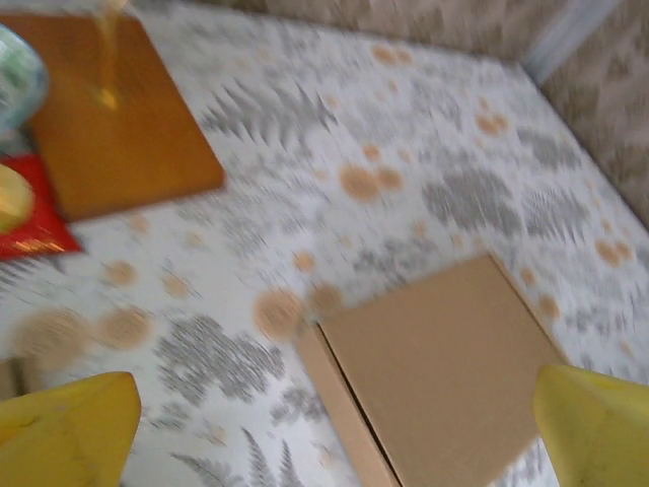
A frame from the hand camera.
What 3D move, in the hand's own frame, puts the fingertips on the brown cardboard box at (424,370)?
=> right 2.5 inches; down 4.9 inches; forward 5.4 inches
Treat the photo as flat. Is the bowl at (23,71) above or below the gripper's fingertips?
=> above
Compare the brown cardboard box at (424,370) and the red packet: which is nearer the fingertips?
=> the brown cardboard box
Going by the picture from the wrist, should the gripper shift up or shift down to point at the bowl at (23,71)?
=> up
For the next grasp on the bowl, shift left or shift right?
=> left
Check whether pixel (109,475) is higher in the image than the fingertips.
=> no
